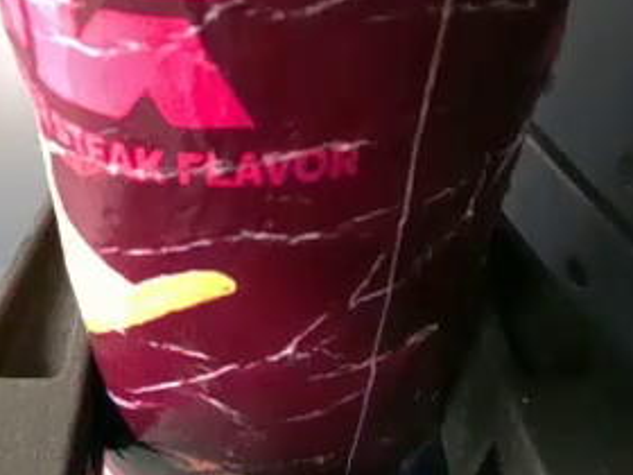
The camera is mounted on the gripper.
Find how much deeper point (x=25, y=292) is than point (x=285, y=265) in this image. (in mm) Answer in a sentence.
The distance from the camera to point (x=25, y=292) exceeds that to point (x=285, y=265) by 25 mm.
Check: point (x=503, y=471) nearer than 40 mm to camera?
no
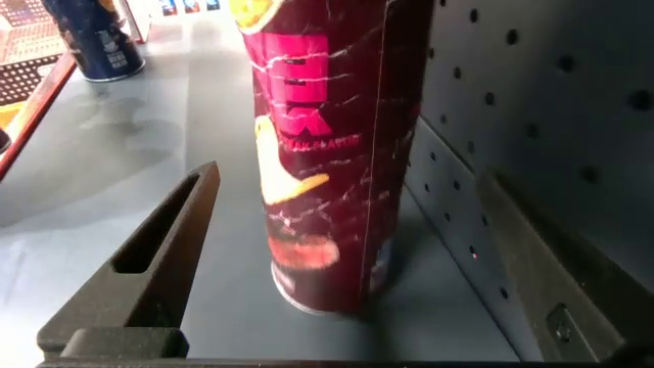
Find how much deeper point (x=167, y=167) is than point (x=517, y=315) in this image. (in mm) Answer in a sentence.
The distance from the camera to point (x=167, y=167) exceeds that to point (x=517, y=315) by 114 mm.
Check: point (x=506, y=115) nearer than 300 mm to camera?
yes
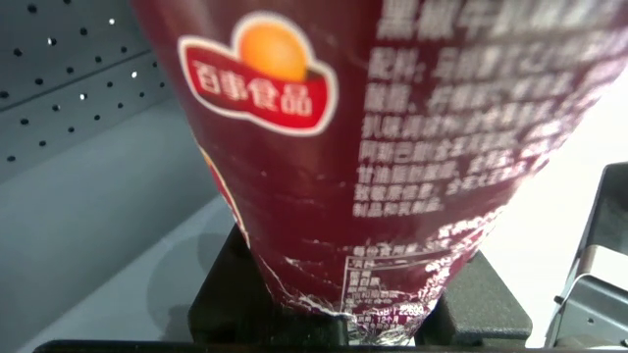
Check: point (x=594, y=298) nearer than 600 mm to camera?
yes
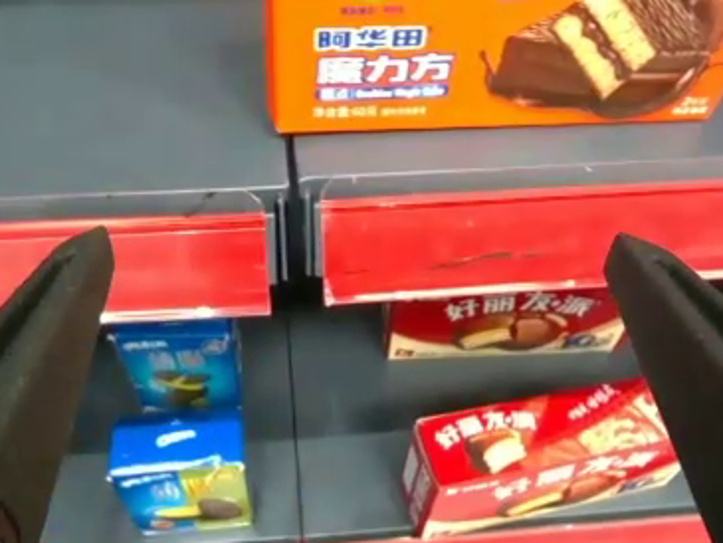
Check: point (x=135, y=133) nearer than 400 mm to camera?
yes
